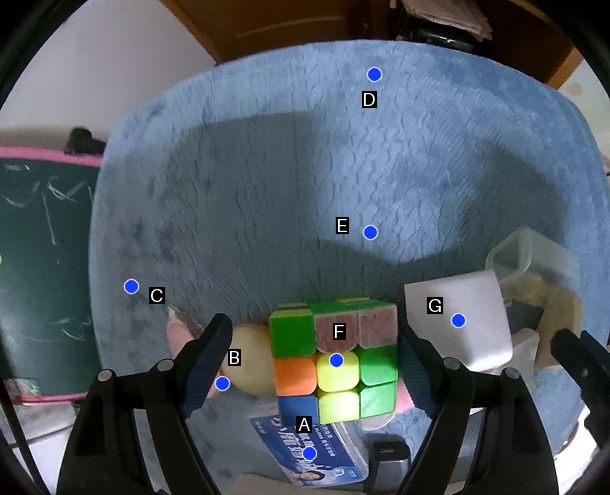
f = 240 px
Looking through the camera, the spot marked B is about 147 millimeters away.
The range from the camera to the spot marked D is 135 millimeters.
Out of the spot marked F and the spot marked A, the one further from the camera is the spot marked A.
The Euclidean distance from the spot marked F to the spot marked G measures 60 millimeters.
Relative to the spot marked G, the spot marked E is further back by 45 millimeters.
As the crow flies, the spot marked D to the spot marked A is 268 millimeters.
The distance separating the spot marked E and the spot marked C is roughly 218 millimeters.
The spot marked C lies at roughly 182 millimeters from the camera.
